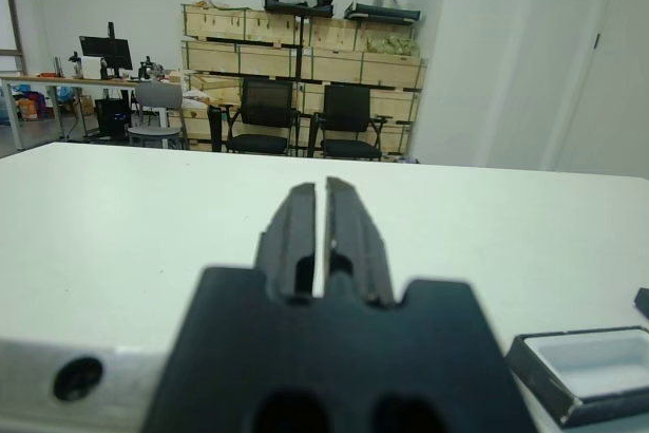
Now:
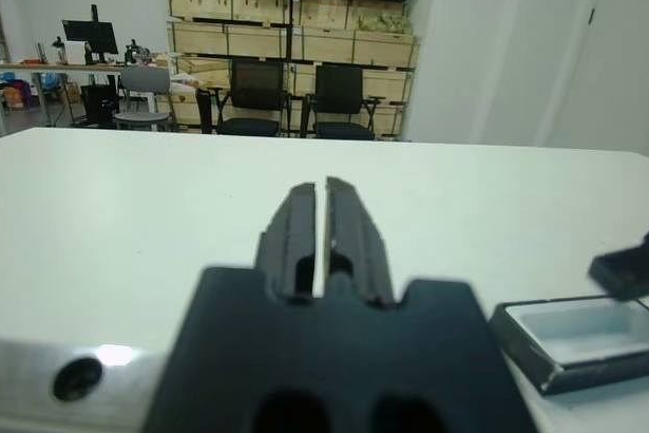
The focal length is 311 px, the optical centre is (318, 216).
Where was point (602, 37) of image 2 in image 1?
[607, 62]
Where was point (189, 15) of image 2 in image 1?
[203, 34]
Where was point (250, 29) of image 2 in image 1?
[261, 49]
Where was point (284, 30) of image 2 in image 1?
[294, 50]
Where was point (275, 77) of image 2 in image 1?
[285, 95]
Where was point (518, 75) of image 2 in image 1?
[524, 97]
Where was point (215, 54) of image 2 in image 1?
[227, 72]
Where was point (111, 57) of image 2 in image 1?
[125, 73]
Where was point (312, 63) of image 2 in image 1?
[321, 83]
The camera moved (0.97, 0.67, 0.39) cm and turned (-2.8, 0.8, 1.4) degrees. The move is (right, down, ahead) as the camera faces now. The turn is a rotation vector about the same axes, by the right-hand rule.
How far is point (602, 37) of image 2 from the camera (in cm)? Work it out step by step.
In image 1: (607, 62)
Lens distortion: too large to triangulate
Estimated depth ≈ 244.9 cm
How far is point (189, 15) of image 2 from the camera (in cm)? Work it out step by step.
In image 1: (203, 34)
Lens distortion: small
With the camera's turn undone = (203, 34) rotated by (2.8, -0.8, -1.4) degrees = (190, 15)
Disparity in x = 190 − 189 = 1 px, too small to triangulate
Estimated depth ≈ 261.8 cm
